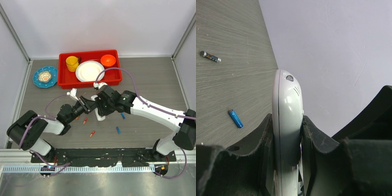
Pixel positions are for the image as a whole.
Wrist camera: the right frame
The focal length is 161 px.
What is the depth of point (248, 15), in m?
0.528
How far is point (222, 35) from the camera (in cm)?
35.4
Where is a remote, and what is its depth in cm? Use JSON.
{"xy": [288, 96], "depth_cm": 9.7}
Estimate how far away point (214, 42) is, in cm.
32.1
